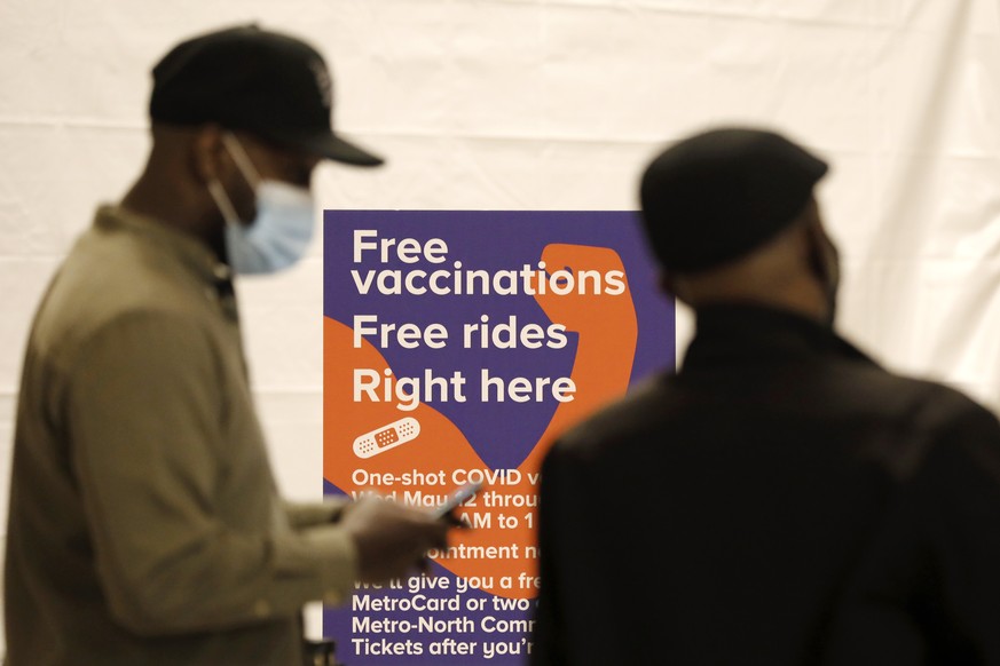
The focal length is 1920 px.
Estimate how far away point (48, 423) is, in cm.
200.2
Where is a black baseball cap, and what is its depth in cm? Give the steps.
Position in the image: (254, 90)
Edge pixels: (160, 61), (380, 159)
Apparent size = √((380 - 160)² + (159 - 61)²) = 241 px
Actual size ≈ 26.0 cm
Depth = focal length · actual size / apparent size = 1920 · 26.0 / 241 = 207.1 cm
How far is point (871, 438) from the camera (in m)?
1.714
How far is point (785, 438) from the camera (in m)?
1.755
